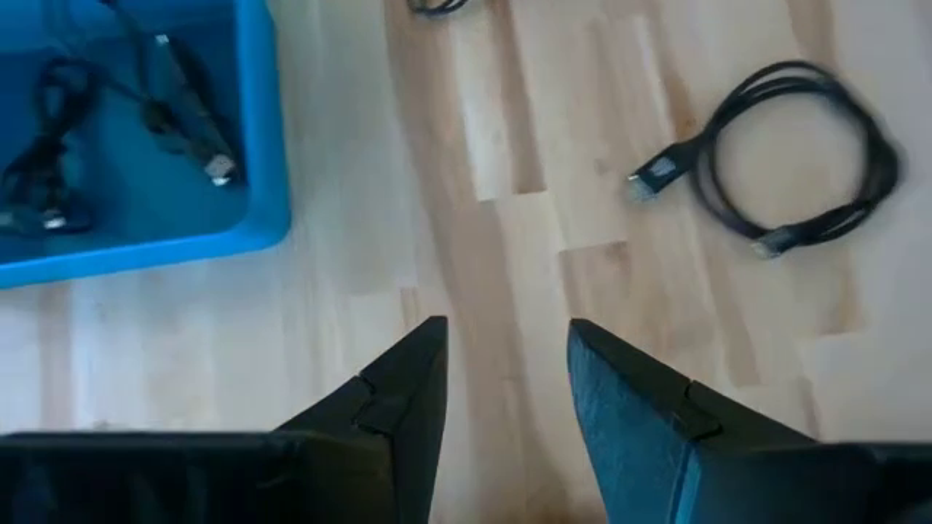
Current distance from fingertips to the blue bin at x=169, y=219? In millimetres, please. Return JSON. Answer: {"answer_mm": 288}
